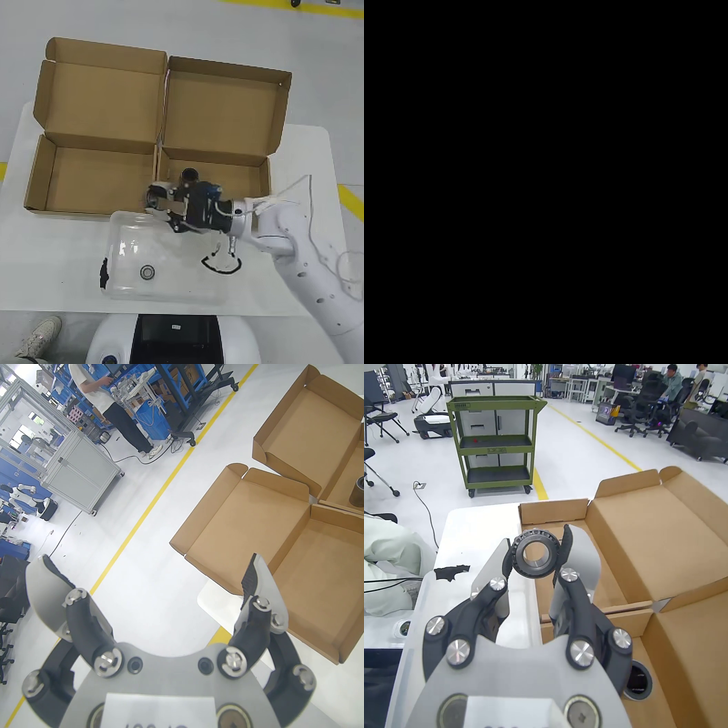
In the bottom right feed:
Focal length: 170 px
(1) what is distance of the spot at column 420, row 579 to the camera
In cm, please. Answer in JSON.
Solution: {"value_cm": 62.4}
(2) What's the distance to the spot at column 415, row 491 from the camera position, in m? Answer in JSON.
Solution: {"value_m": 1.455}
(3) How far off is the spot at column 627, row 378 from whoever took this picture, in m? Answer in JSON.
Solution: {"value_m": 2.796}
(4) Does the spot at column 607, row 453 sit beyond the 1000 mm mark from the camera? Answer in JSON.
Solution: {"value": true}
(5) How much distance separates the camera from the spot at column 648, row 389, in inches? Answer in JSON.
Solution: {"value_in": 97.2}
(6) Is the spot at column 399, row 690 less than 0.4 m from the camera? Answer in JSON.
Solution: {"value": true}
